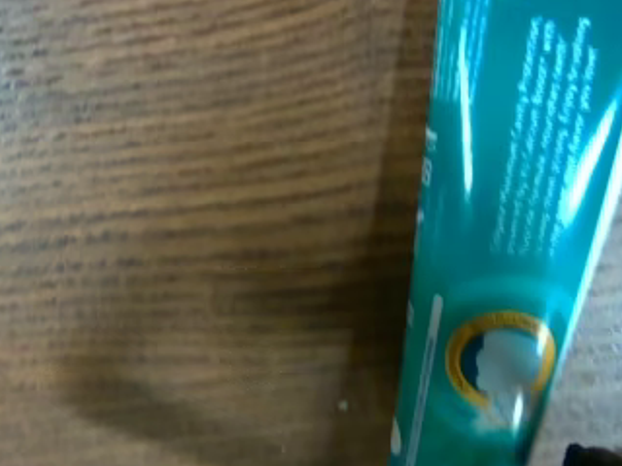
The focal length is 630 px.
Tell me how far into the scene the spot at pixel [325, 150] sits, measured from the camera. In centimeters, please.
9.2
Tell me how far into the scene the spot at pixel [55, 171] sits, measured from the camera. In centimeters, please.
9.1
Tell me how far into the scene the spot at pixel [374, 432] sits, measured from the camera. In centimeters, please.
11.5
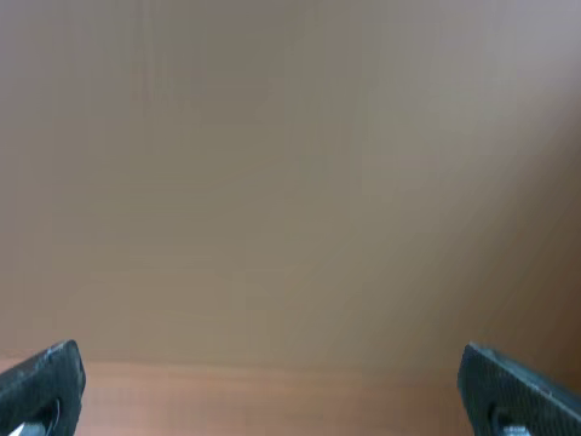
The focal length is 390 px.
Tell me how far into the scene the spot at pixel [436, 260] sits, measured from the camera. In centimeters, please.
60.0
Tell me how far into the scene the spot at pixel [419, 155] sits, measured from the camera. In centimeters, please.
54.3
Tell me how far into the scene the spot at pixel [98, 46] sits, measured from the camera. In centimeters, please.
50.0
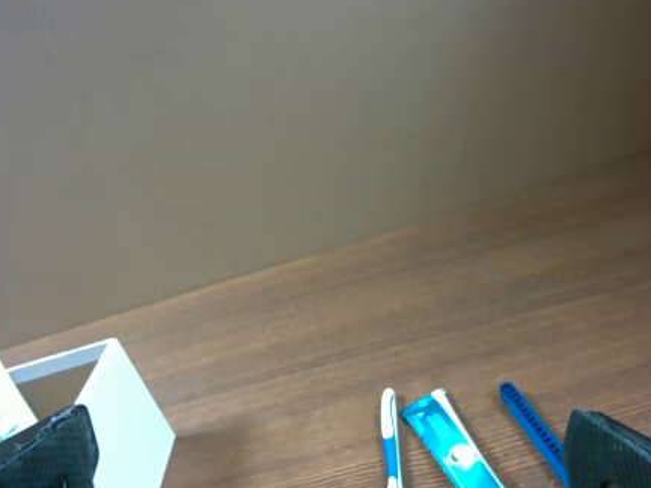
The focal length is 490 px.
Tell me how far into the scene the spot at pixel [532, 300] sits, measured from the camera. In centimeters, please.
40.8
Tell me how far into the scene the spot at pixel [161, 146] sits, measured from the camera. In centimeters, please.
57.0
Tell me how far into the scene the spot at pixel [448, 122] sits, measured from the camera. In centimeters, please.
57.9
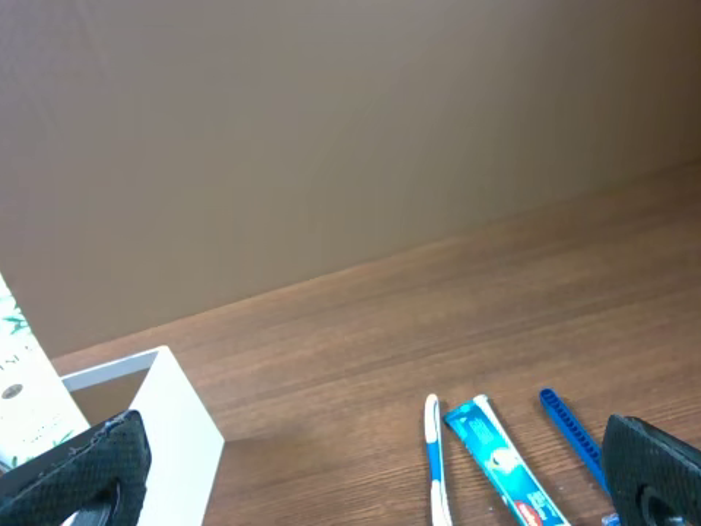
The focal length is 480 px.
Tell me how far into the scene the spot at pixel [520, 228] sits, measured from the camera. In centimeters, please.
57.1
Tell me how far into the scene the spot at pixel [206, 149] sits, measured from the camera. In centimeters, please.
56.8
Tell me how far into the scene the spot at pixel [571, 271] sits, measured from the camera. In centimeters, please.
45.2
